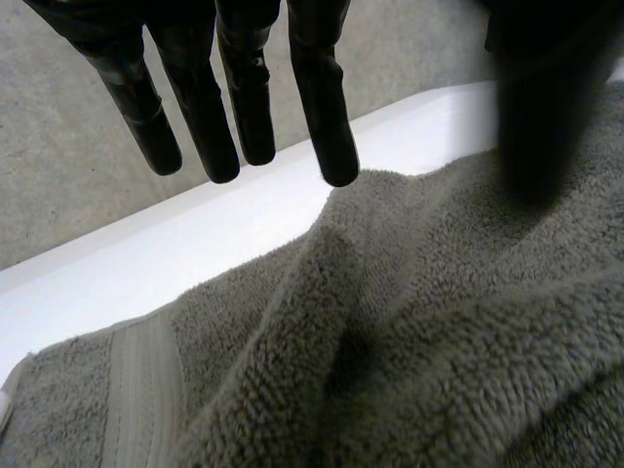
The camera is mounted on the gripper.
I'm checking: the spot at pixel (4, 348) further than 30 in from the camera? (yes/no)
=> no
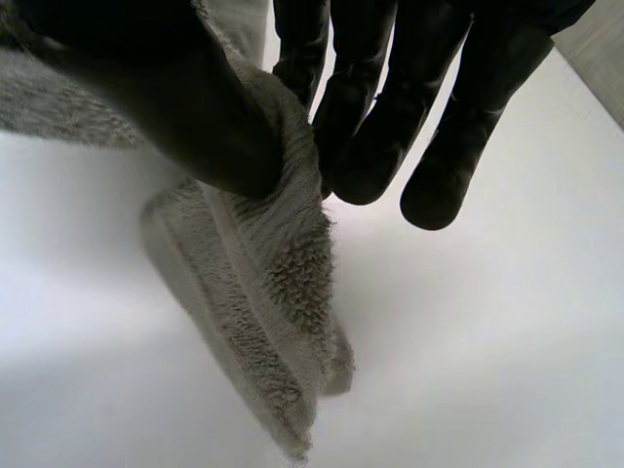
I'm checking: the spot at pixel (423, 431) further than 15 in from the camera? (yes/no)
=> no
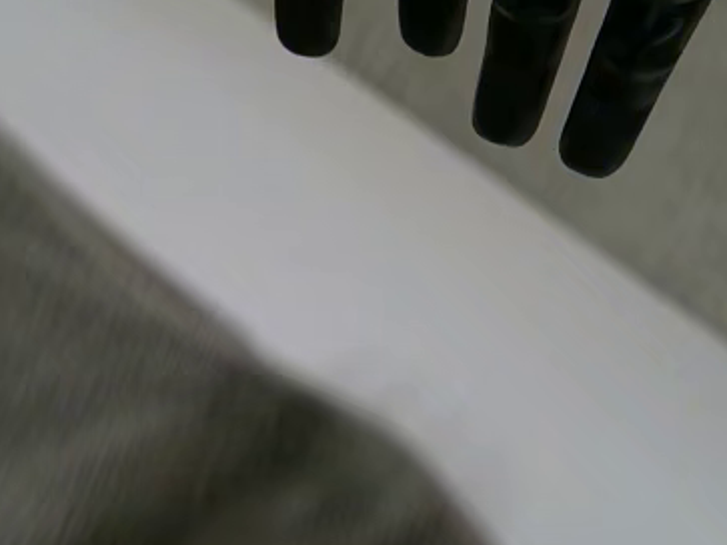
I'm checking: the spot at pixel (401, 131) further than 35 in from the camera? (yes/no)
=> no
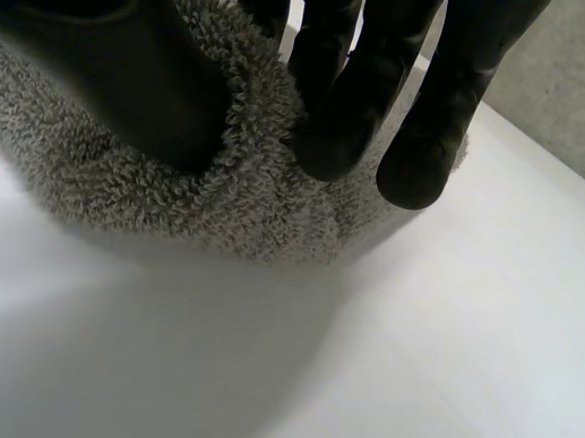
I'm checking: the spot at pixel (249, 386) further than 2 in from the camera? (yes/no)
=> yes
